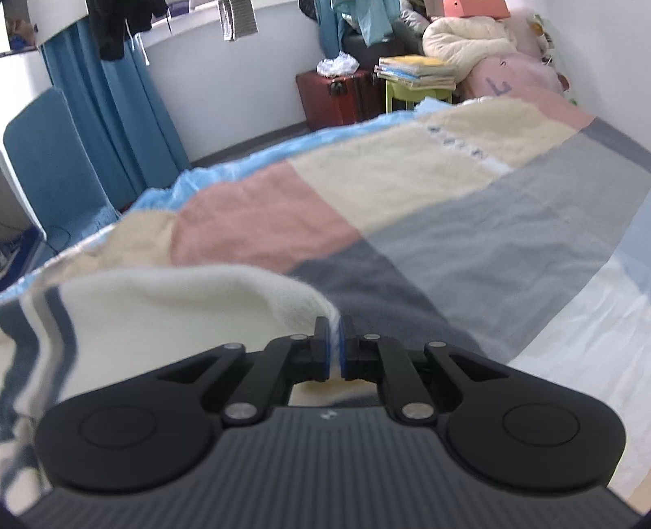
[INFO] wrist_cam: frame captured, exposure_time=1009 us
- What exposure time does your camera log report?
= 1009 us
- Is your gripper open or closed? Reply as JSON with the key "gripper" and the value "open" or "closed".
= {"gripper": "closed"}
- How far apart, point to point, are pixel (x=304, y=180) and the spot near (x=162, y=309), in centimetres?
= 21
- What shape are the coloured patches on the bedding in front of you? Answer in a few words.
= Rectangular blocks
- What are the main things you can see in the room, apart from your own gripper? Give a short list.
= Bed, striped cloth, chair, curtain, suitcase, stack of books
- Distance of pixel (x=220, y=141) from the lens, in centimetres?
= 186
